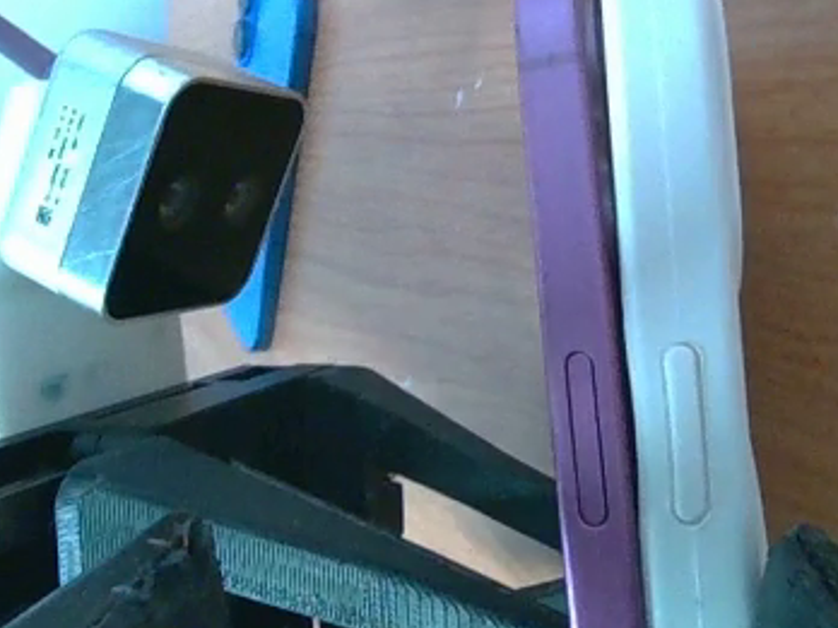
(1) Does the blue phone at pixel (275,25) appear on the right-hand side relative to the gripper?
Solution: No.
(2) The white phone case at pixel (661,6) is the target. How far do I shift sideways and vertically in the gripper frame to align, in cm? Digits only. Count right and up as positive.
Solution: 1.7, 4.8
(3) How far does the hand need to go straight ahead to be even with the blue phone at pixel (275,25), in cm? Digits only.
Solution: 27.2
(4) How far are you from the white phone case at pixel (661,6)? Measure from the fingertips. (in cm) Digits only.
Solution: 6.0
